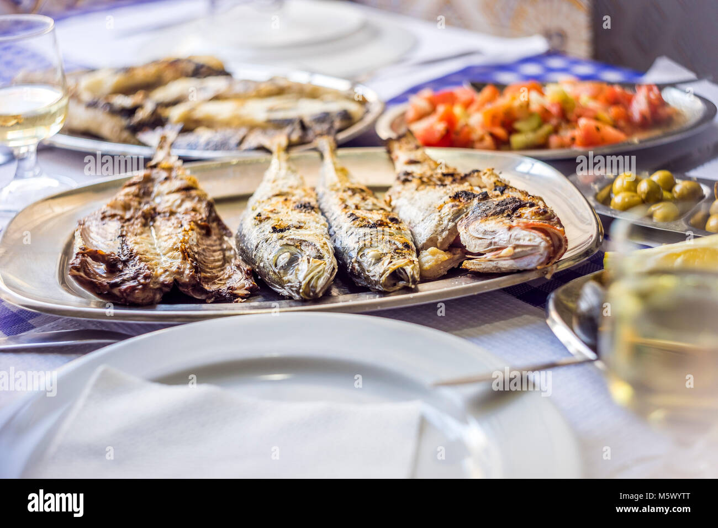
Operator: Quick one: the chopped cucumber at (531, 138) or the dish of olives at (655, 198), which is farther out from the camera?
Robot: chopped cucumber
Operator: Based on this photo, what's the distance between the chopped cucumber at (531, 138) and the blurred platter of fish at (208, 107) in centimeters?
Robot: 30.1
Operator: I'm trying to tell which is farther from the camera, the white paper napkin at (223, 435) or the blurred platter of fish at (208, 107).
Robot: blurred platter of fish
